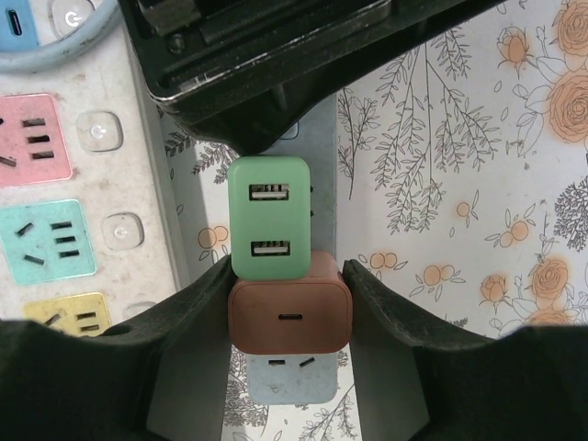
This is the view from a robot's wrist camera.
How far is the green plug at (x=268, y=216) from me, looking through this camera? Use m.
0.115 m
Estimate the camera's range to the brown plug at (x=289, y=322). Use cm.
12.2 cm
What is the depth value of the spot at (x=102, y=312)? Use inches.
6.4 in
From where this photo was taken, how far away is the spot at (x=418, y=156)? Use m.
0.199 m
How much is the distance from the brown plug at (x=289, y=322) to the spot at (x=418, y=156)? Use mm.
125 mm
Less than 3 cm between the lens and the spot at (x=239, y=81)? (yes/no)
no
